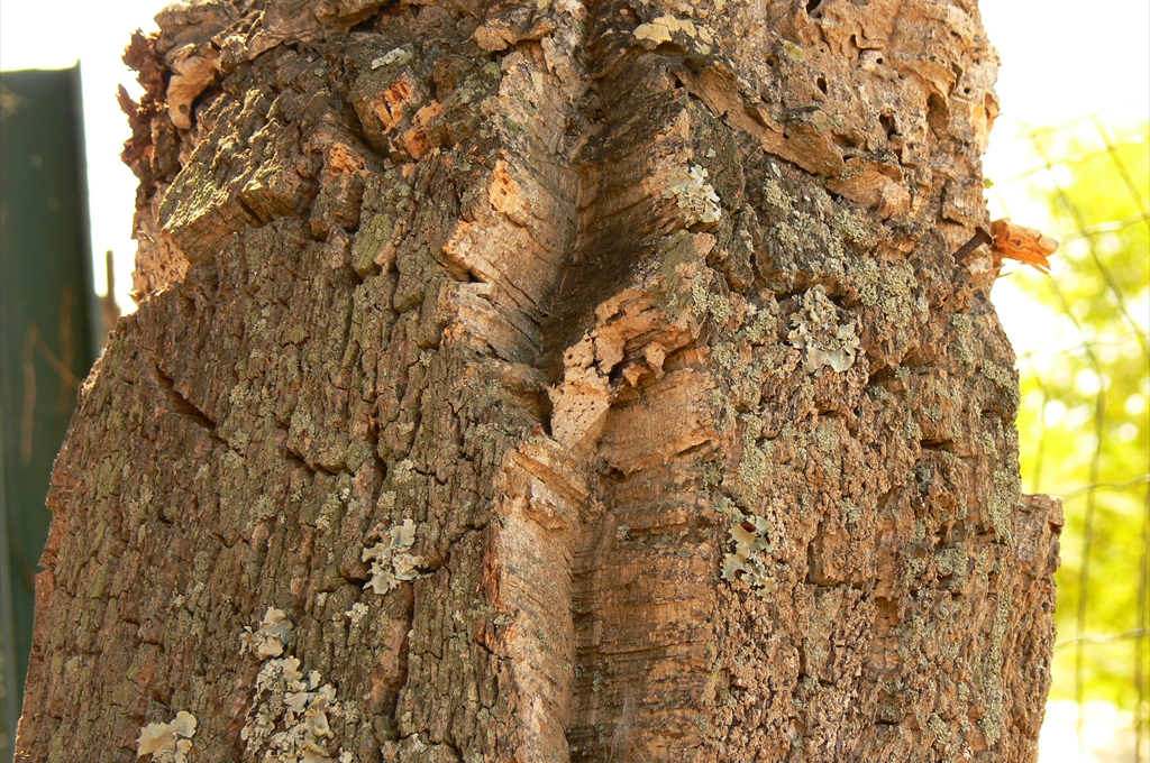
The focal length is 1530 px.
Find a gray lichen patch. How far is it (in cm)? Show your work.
Pixel: (822, 333)
Edge pixels: (805, 293), (840, 371)
Apparent size = √((840 − 805)² + (371 − 293)²) = 85 px
Physical size ≈ 3.7 cm
Distance = focal length × physical size / apparent size = 1530 × 3.7 / 85 = 66.6 cm
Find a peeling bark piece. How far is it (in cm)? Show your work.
Pixel: (189, 81)
Edge pixels: (175, 125), (200, 45)
Apparent size = √((200 − 175)² + (125 − 45)²) = 84 px
Physical size ≈ 4.3 cm
Distance = focal length × physical size / apparent size = 1530 × 4.3 / 84 = 78.3 cm
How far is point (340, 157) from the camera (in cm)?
70.0
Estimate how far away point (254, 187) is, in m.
0.719
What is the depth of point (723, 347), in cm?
64.3
